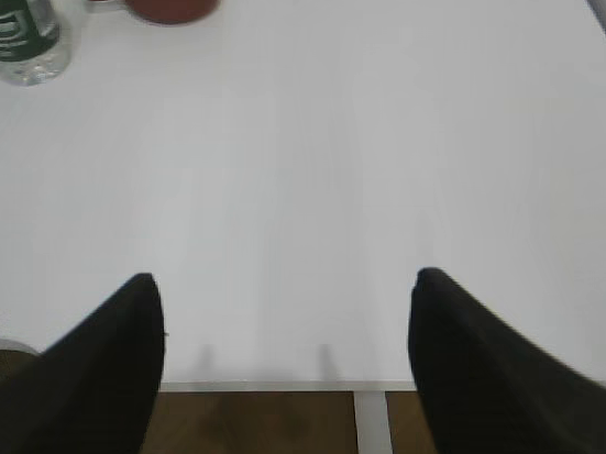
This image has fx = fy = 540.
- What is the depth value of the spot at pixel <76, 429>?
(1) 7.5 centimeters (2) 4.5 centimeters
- (1)
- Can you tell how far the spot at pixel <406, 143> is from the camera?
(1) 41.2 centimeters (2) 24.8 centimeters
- (1)
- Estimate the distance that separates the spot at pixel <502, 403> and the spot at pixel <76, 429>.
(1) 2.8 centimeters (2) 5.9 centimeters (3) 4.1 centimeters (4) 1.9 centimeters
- (2)
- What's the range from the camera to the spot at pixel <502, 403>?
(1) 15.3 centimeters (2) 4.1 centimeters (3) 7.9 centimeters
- (3)
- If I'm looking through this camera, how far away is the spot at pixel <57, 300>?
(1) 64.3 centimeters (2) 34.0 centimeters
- (2)
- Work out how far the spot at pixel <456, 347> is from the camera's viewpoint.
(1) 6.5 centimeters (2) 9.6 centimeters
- (2)
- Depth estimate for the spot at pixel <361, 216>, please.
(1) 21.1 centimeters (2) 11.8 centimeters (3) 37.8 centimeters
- (3)
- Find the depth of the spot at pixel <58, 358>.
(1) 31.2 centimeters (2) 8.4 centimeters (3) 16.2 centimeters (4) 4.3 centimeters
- (2)
